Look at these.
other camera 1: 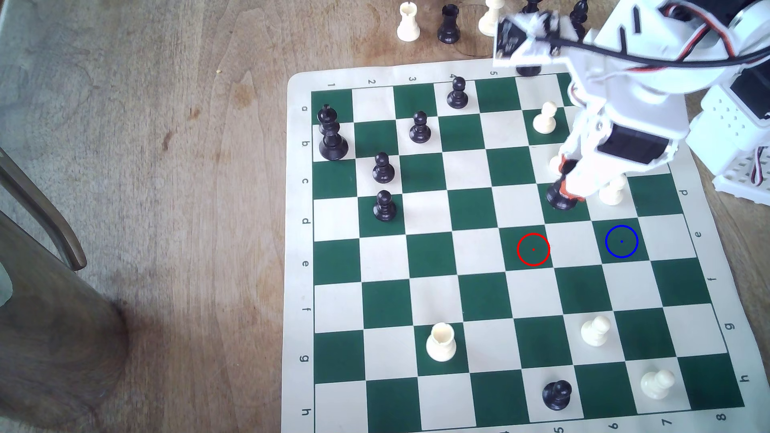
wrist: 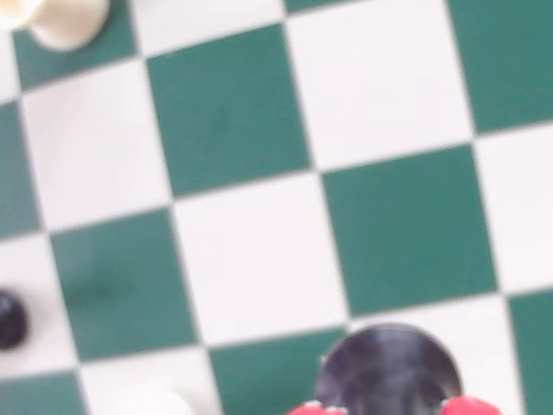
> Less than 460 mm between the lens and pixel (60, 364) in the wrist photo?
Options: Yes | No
Yes
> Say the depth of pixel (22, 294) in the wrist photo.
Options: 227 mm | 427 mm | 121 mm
227 mm
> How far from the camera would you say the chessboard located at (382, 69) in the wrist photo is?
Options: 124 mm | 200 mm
200 mm
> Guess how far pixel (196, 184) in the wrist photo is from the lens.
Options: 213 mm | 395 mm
213 mm
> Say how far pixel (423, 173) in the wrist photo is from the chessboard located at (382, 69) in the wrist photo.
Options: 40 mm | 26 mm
26 mm
